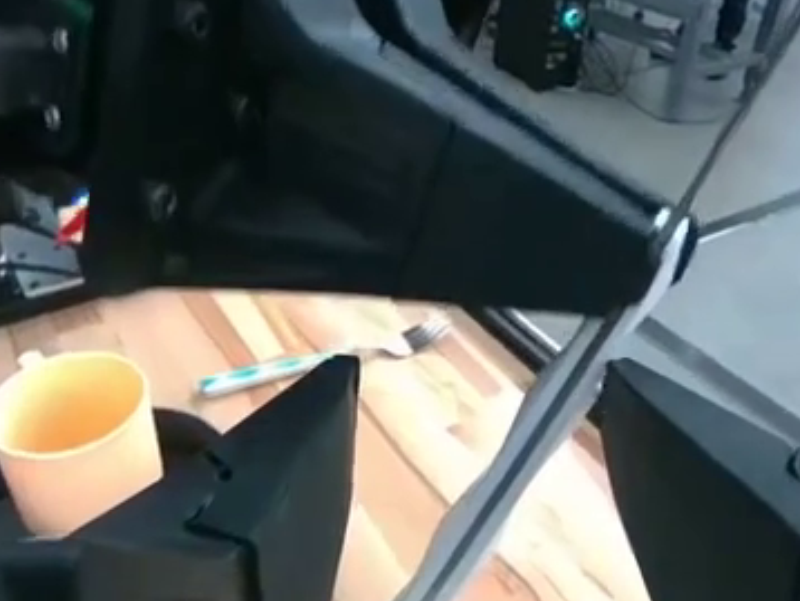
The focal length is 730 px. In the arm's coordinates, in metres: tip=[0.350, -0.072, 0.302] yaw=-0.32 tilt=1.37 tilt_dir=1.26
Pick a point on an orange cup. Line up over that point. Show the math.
Orange cup: pixel (68, 423)
Where the gripper would land: (495, 397)
Offset right in the picture ≈ -0.232 m
Offset up in the picture ≈ 0.243 m (as if seen from straight overhead; perspective puts the point's pixel below the landing spot)
Picture right, in the arm's axes = (cos(yaw), sin(yaw)) = (cos(-0.32), sin(-0.32)) = (0.949, -0.315)
Picture up, in the arm's axes = (-sin(yaw), cos(yaw)) = (0.315, 0.949)
Move = offset right * picture right + offset up * picture up = -0.232 * (0.949, -0.315) + 0.243 * (0.315, 0.949) = (-0.144, 0.304) m
Goal = tip + move = (0.350, -0.072) + (-0.144, 0.304) = (0.206, 0.232) m
Distance to move = sqrt((-0.144)^2 + 0.304^2) = 0.336 m
Lined up before moving (within 0.02 m)? 0.336 >= 0.02, so no
